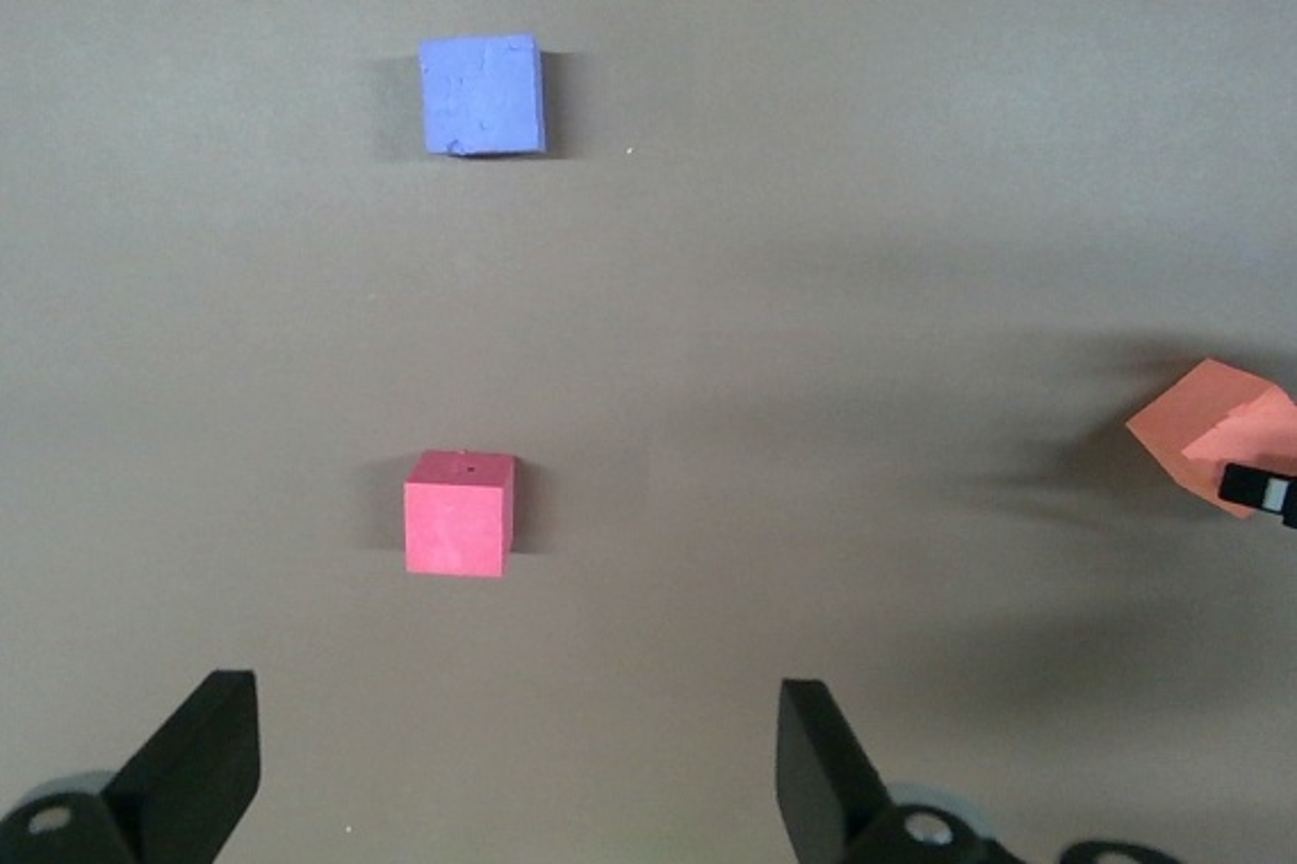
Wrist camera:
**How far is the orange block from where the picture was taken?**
500mm

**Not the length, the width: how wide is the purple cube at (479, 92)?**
65mm

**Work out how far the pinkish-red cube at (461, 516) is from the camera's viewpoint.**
532mm

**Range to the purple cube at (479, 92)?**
470mm

